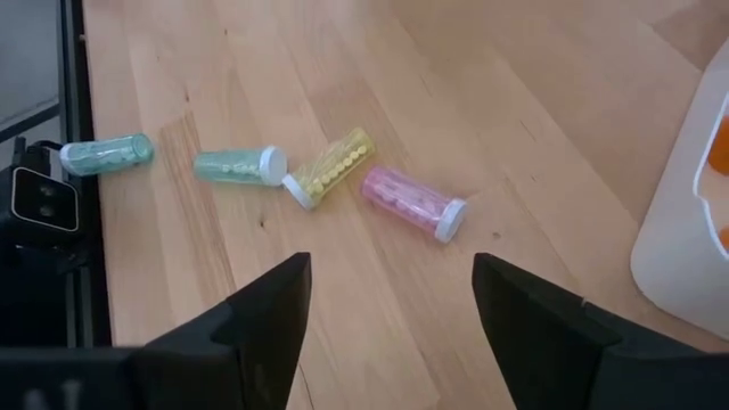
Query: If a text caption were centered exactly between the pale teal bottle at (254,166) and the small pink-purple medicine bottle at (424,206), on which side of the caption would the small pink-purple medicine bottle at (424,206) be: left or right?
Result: right
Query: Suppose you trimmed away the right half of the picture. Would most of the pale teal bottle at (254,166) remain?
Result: yes
